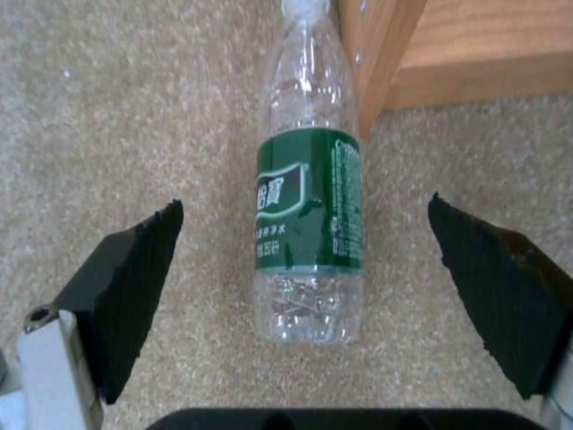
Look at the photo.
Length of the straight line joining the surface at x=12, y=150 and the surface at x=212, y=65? Estimated: 6.6 inches.
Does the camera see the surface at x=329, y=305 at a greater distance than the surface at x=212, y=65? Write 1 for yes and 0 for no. 0
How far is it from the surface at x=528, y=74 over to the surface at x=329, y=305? Best guess: 6.3 inches.
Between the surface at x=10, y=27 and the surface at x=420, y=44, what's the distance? Just about 12.5 inches.
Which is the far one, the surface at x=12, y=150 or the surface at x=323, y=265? The surface at x=12, y=150, it's more distant.
